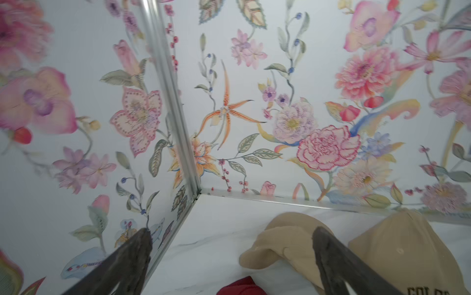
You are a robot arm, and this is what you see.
Which direction and how far sideways to align the fingertips with the tan cap located at [401, 248]?

Approximately 27.8 cm right.

Along the tool's pointing axis, how far past the tip is the tan cap located at [401, 248]?

10.8 cm in the pointing direction.

The tan cap located at [401, 248] relative to the end effector axis, up/down, as seen from the wrist camera?

Estimate: 17.9 cm down.

